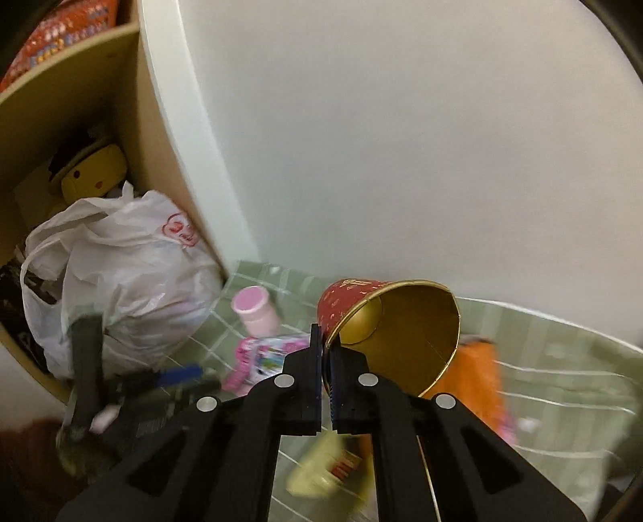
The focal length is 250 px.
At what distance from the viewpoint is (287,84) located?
0.214 metres

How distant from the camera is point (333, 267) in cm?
35.5

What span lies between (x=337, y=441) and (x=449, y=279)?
0.203 metres

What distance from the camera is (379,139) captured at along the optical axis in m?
0.207

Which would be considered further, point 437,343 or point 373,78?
point 373,78

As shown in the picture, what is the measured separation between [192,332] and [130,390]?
175 millimetres

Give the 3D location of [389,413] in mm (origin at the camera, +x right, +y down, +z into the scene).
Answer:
(19, 41, 60)

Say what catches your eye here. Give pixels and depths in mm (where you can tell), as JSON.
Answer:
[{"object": "red paper cup", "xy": [386, 329], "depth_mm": 163}, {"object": "green checked cloth", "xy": [563, 361]}, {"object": "pale wall", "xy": [402, 141], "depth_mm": 195}, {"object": "shelf", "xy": [80, 100]}]

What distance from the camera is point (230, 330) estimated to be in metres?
0.323

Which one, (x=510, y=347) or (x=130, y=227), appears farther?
(x=130, y=227)

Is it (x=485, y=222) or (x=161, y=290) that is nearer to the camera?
(x=485, y=222)

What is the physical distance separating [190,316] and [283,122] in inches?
10.41

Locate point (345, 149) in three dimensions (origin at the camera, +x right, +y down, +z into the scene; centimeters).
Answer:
(2.4, -12.5, 23.4)

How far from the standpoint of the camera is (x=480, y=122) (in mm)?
142

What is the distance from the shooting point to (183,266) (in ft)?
0.838

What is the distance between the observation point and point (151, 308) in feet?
0.787

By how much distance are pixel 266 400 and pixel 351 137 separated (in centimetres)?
23.7

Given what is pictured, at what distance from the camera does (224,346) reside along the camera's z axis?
30.6 cm
